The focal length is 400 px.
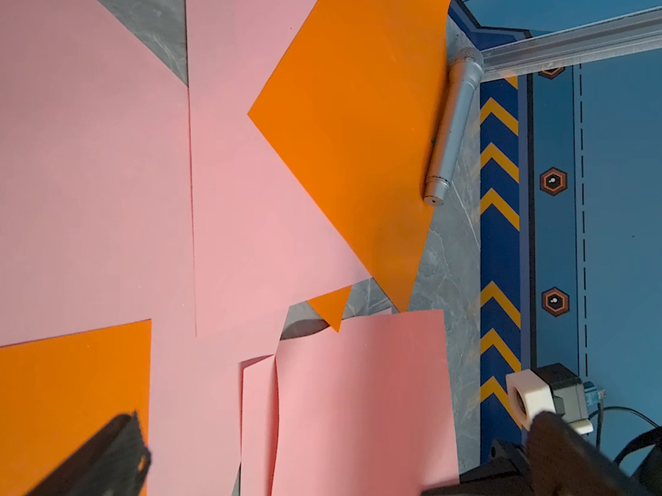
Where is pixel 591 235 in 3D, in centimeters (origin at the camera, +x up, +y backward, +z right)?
(2.1, -66.8, 43.4)

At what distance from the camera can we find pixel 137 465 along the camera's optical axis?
9.9 centimetres

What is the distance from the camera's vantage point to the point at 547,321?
71.3cm

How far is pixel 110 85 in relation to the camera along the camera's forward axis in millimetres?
202

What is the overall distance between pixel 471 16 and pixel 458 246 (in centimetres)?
34.6

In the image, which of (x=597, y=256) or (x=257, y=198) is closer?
(x=257, y=198)

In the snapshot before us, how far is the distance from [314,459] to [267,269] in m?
0.160

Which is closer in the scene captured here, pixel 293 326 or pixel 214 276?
pixel 214 276

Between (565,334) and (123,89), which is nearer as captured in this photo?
(123,89)

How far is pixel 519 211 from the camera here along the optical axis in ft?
2.411

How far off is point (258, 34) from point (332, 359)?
25.4 cm

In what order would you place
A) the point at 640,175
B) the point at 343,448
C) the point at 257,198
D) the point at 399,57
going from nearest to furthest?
the point at 257,198
the point at 343,448
the point at 399,57
the point at 640,175

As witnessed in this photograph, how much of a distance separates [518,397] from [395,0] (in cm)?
39.5

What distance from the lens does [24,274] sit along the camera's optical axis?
0.181 m

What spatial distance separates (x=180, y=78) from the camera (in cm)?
23.3

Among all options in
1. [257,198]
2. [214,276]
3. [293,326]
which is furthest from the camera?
[293,326]

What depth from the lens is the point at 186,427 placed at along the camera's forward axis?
9.89 inches

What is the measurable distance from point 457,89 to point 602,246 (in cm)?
36.0

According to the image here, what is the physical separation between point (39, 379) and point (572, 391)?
12.97 inches

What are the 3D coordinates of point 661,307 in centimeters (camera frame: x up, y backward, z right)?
(-8.2, -61.7, 50.3)

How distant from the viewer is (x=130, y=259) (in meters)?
0.217

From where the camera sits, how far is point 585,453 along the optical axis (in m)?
0.085

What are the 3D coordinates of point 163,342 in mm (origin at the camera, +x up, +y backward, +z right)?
(-48, -235, -94)
